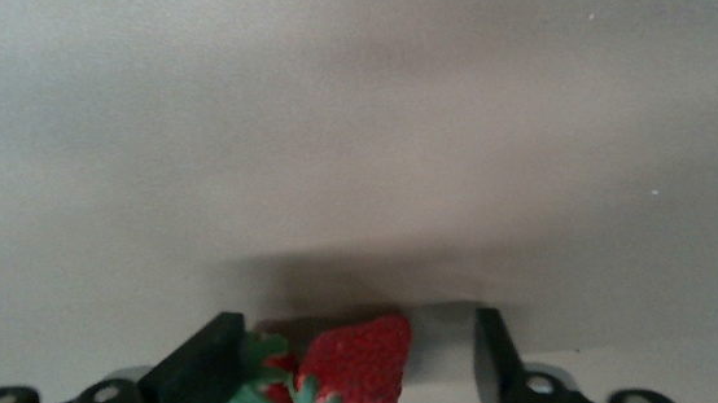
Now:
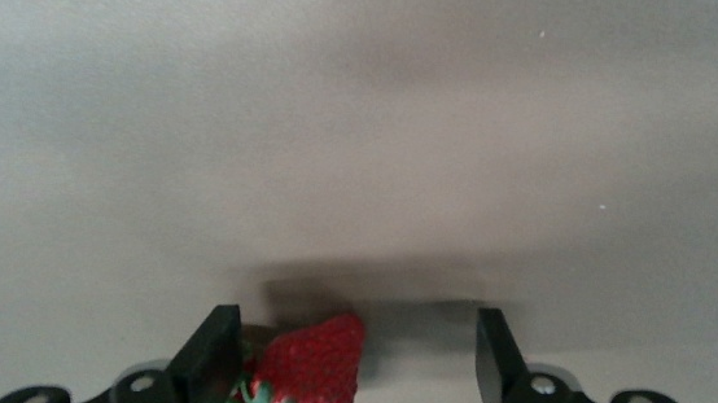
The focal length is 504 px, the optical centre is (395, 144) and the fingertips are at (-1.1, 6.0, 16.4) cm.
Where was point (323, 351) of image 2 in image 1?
[370, 349]
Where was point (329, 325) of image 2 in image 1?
[377, 324]
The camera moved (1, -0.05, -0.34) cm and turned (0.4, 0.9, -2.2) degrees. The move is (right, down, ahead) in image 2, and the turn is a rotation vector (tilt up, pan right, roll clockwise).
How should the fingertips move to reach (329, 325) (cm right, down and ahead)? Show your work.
Same point in image 1: (377, 324)
Lens distortion: small
With the camera's turn undone = (377, 324) rotated by (-0.4, -0.9, 2.2) degrees = (362, 327)
Parallax in x = 362 - 329 = 33 px
Pixels from centre = 362 - 395 = -33 px
Depth = (focal length * move right - pixels from centre * move ahead) / parallax = (504 * 1 - (-33) * (-0.34)) / 33 = (504 - 11.22) / 33 = 492.78 / 33 = 14.9 cm
Right of the camera = (x - centre x) * depth / focal length = (329 - 395) * 14.9 / 504 = -2.0 cm
Down from the camera = (y - centre y) * depth / focal length = (325 - 144) * 14.9 / 504 = 5.4 cm
From the fingertips = (right, down, depth) - fingertips = (-2.0, 5.4, 14.9) - (-1.1, 6.0, 16.4) = (-0.9, -0.6, -1.5) cm
Between the fingers? yes
